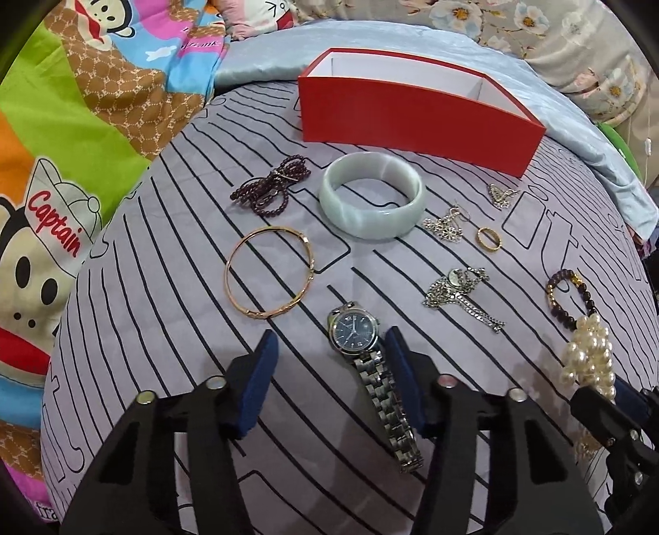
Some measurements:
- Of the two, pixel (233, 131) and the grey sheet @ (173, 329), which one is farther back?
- pixel (233, 131)
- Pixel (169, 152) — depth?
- around 218 mm
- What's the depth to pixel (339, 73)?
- around 288 mm
